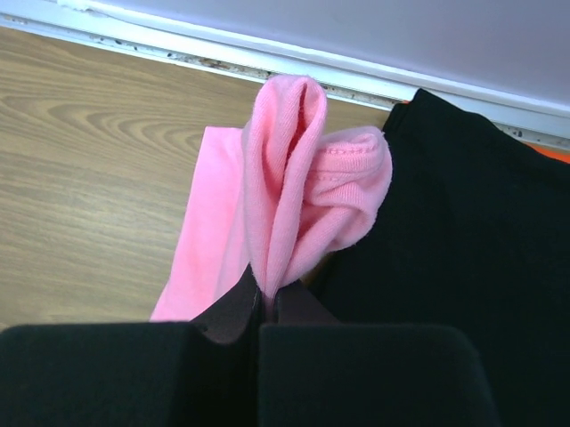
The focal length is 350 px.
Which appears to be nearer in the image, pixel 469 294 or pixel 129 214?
pixel 469 294

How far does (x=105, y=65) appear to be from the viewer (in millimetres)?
302

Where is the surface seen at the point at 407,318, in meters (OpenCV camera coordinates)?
(0.084, 0.072, 0.244)

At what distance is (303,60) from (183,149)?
0.125 meters

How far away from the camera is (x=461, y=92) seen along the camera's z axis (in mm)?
293

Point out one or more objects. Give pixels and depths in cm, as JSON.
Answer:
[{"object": "salmon-pink t-shirt", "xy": [294, 178], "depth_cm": 9.6}]

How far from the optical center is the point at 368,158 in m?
0.099

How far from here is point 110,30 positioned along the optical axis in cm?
30.8

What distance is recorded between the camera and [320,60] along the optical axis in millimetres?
293

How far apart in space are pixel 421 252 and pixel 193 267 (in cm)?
16.9

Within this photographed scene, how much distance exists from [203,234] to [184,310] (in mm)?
60

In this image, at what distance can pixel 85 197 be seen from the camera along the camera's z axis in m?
0.295

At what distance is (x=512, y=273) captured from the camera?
0.786ft

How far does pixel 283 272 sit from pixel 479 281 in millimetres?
195

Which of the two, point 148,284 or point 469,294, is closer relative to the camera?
point 469,294

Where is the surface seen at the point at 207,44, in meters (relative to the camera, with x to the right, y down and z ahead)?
(-0.068, -0.150, 0.304)

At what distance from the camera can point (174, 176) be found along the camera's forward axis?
0.292 meters
